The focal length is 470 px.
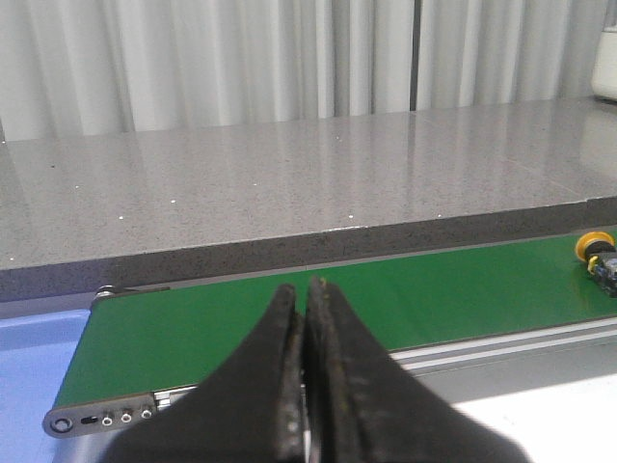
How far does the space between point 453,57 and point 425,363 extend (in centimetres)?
99.4

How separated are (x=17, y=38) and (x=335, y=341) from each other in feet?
3.806

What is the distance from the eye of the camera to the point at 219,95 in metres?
1.120

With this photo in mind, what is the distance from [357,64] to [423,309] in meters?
0.841

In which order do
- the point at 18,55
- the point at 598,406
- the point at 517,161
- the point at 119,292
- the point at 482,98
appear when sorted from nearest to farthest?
the point at 598,406 → the point at 119,292 → the point at 517,161 → the point at 18,55 → the point at 482,98

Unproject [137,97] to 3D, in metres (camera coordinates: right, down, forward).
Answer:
(-0.392, -0.255, 1.083)

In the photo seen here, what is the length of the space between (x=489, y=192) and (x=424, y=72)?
0.631 metres

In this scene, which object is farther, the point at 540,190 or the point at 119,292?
the point at 540,190

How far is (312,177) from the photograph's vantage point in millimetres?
761

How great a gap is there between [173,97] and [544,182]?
0.810m

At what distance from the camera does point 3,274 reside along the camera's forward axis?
0.517 meters

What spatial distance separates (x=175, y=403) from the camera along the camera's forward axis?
67 millimetres

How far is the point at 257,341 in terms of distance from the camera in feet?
0.291

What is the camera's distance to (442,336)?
418 mm

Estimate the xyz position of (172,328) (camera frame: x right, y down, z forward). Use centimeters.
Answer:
(-12.8, 11.1, 44.4)

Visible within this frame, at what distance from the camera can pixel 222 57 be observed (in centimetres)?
108.2

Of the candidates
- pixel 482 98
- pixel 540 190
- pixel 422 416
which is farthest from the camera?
pixel 482 98

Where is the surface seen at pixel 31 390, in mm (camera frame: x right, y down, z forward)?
(-277, 180, 475)

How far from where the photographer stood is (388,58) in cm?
117.4

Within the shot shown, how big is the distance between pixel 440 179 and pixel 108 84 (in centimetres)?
77.6

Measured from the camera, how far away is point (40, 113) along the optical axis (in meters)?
1.063

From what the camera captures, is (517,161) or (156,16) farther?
(156,16)

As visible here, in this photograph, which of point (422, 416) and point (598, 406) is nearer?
point (422, 416)
